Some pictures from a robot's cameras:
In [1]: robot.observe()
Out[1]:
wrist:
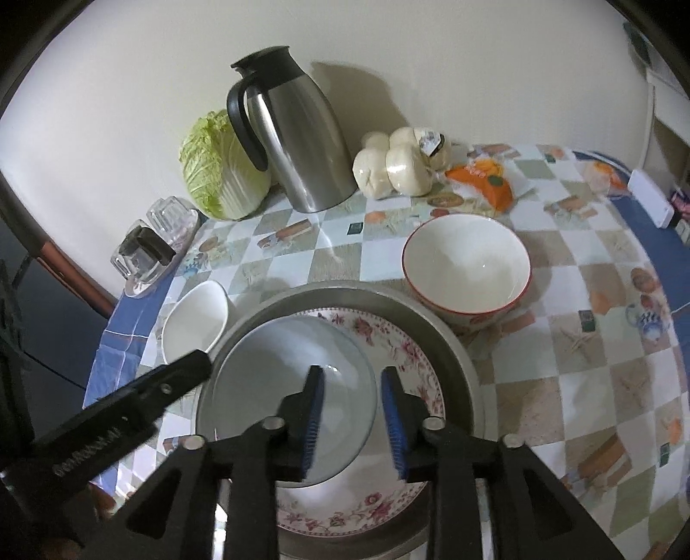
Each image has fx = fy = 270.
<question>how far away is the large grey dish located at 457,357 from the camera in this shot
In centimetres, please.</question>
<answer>17.0 cm.</answer>
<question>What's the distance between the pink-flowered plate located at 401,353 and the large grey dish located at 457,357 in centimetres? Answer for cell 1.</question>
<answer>4.4 cm.</answer>
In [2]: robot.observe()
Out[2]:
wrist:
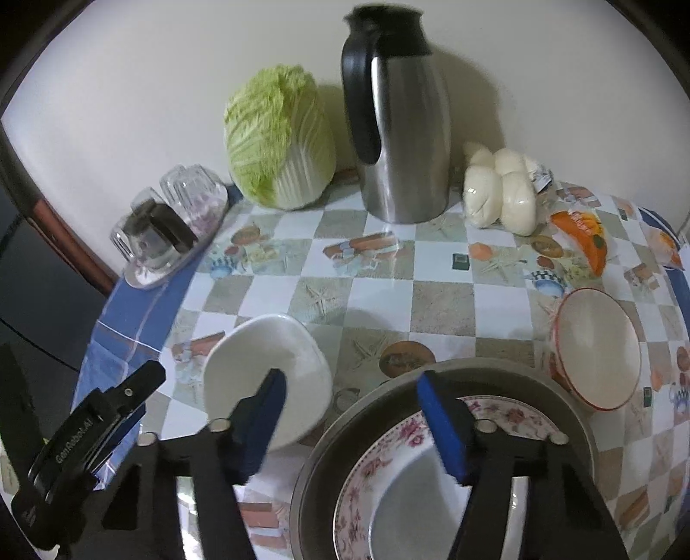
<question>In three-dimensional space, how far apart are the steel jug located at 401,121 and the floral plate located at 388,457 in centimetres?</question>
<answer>30.2 cm.</answer>
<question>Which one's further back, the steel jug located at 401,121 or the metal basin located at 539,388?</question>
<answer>The steel jug.</answer>
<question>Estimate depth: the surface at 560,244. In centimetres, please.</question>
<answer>26.7 cm.</answer>
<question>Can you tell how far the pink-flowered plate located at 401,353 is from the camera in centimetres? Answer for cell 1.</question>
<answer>19.7 cm.</answer>
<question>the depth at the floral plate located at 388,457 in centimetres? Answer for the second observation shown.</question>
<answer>15.8 cm.</answer>
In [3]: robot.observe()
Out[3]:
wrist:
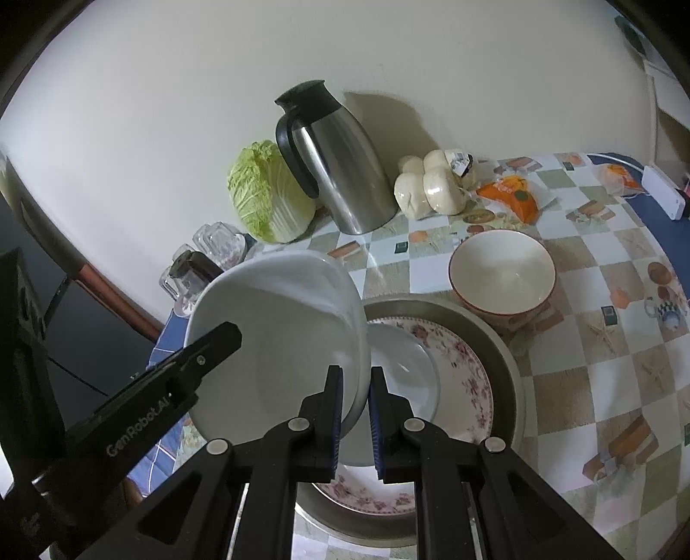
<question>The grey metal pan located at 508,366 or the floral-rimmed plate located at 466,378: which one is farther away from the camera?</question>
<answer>The floral-rimmed plate.</answer>
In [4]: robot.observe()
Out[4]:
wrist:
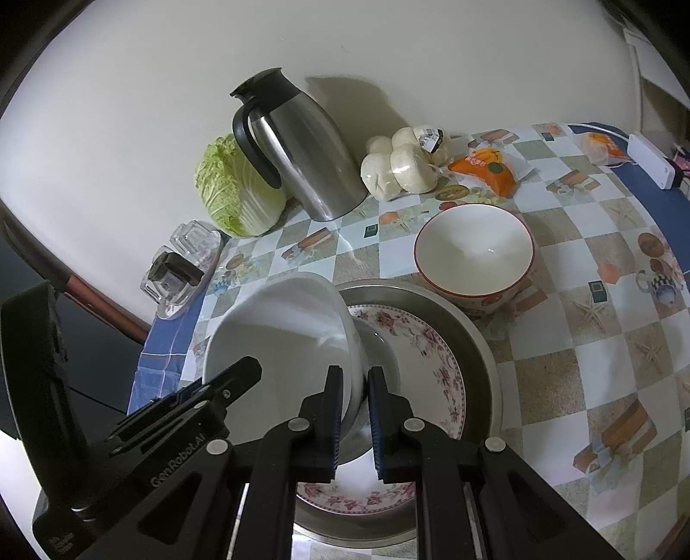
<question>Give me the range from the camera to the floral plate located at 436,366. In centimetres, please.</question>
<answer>20.3 cm.</answer>
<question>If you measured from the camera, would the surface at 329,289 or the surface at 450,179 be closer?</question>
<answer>The surface at 329,289.</answer>
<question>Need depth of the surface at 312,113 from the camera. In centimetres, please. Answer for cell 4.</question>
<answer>31.3 cm.</answer>
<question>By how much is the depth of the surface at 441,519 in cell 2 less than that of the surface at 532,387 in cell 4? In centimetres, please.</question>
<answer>4.4 cm.</answer>
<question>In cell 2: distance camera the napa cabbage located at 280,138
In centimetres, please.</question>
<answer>25.6 cm.</answer>
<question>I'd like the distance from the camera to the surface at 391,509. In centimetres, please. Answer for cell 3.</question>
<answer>15.6 cm.</answer>
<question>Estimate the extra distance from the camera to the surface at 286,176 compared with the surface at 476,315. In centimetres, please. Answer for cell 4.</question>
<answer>14.9 cm.</answer>
